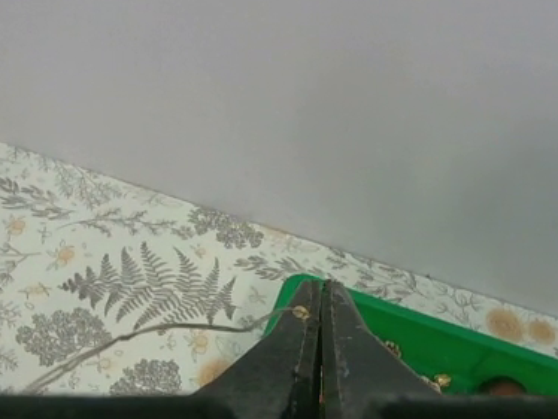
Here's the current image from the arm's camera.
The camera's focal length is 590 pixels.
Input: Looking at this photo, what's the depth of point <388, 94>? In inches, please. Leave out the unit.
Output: 18.6
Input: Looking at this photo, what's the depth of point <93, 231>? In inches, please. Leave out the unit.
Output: 23.0
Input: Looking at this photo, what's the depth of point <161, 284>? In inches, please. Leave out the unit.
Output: 21.9
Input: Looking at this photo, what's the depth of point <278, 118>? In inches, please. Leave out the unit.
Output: 20.5
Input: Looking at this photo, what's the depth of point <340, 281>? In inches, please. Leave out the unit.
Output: 23.1
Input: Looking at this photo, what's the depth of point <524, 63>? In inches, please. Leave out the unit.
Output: 16.6
